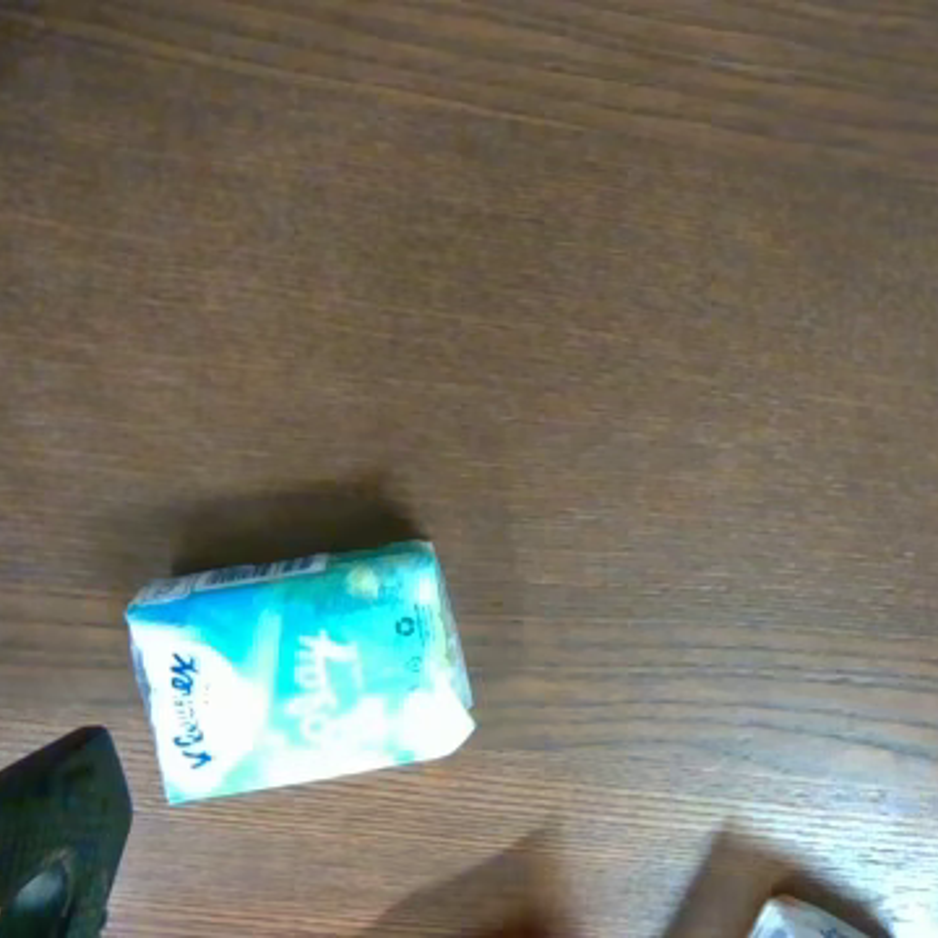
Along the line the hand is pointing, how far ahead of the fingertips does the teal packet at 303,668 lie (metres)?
0.088m
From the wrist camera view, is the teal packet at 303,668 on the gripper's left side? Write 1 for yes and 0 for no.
1
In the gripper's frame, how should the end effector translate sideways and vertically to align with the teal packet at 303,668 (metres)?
left 0.057m, down 0.058m
